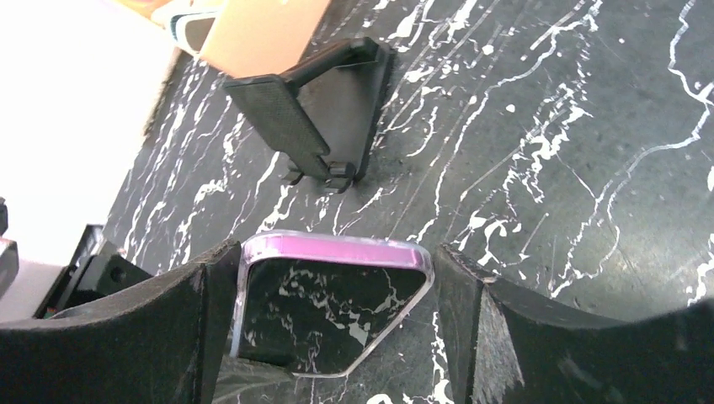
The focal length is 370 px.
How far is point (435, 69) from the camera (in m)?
0.268
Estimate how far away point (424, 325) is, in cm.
23.1
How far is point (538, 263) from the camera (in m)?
0.199
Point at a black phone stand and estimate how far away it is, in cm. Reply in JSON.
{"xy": [335, 118], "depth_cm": 31.2}
